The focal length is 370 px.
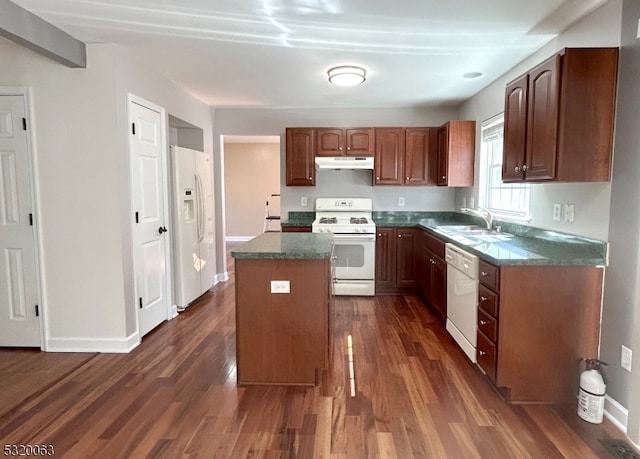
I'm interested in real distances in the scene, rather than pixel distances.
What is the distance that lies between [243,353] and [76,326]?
157 cm

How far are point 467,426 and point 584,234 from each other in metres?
1.45

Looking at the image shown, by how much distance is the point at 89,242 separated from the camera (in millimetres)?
2994

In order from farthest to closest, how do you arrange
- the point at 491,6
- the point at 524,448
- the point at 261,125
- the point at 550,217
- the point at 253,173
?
1. the point at 253,173
2. the point at 261,125
3. the point at 550,217
4. the point at 491,6
5. the point at 524,448

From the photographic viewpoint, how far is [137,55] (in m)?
3.12

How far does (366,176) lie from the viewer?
5277mm

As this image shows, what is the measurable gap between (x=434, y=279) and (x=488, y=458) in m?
2.23

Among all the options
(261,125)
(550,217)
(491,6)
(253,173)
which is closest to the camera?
(491,6)

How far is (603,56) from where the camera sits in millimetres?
2127

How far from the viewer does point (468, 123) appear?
14.4 ft

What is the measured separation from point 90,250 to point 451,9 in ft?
10.4

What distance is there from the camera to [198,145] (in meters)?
4.91

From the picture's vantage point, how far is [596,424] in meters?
2.11

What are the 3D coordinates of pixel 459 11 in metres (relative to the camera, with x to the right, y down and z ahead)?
(0.89, -1.38, 2.34)

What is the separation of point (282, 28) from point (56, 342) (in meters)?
3.08

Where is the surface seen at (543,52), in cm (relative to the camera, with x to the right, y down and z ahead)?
(177, -140, 292)

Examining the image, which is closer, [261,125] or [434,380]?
[434,380]

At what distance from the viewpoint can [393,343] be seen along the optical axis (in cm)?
323

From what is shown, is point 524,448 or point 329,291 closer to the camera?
point 524,448

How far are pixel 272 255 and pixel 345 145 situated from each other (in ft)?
9.37

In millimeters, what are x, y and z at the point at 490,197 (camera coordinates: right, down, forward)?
(1909, -358, 4129)

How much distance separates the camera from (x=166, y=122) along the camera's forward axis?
374cm
